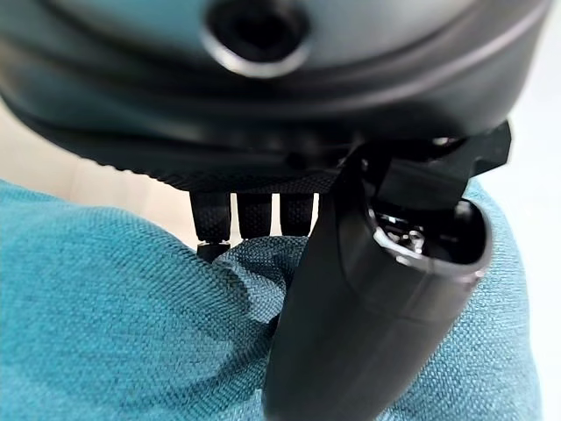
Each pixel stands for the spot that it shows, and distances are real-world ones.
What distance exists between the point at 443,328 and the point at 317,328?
0.114ft

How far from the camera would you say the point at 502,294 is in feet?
0.342

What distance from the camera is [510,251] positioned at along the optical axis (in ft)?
0.364

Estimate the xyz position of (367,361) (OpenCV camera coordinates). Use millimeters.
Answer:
(22, 41, 78)

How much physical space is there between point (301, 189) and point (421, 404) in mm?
83

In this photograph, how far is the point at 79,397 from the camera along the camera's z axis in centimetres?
8.7

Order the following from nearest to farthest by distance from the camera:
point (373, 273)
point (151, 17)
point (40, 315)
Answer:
point (151, 17) → point (373, 273) → point (40, 315)

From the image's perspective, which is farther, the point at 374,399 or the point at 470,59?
the point at 374,399

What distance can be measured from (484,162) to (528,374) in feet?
0.287

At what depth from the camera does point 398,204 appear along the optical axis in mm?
73

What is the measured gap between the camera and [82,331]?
0.287 ft

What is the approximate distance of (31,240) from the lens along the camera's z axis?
0.329ft

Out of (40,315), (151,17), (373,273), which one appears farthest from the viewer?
(40,315)

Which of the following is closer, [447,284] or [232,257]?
[447,284]

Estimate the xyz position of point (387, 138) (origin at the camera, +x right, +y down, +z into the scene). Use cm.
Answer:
(2.3, -2.0, 6.4)

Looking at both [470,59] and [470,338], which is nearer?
[470,59]

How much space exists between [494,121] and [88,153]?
3.99 inches

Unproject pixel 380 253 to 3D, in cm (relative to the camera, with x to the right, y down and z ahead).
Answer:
(2.1, 0.8, 6.3)

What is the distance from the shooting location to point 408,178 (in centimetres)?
6.9

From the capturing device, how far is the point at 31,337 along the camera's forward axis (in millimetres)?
88

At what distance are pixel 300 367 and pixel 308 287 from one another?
0.028m

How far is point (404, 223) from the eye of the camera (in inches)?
2.89
